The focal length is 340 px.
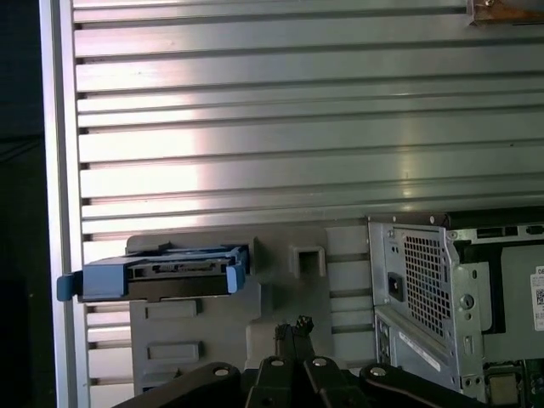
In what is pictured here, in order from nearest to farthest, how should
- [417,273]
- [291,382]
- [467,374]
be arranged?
[291,382]
[467,374]
[417,273]

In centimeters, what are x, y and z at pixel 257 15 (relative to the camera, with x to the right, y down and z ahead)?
(-1.6, -21.7, 37.7)

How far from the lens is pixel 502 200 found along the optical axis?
0.38 meters

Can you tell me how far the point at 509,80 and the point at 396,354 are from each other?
1.095 ft

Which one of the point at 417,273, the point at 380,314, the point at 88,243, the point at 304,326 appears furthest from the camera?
the point at 88,243

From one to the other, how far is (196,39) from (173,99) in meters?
0.07

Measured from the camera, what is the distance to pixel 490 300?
0.679 feet

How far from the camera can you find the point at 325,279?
368 mm

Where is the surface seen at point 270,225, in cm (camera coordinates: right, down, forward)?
(-0.2, 2.0, 37.3)

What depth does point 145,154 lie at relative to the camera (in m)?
0.37

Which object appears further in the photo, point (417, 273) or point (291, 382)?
point (417, 273)

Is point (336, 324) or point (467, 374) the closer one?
point (467, 374)

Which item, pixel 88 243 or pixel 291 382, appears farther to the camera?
pixel 88 243

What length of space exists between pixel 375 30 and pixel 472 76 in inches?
4.87

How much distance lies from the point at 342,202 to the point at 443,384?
0.657ft

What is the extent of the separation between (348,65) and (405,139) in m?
0.10

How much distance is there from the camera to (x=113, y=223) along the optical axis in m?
0.37

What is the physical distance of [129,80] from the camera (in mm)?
374

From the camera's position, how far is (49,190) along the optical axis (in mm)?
370

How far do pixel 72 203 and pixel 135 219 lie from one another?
0.238ft

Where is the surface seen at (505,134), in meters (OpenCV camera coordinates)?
(0.268, -0.084, 0.383)

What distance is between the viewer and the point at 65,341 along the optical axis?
0.36 metres

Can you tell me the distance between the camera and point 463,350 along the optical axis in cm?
20.5
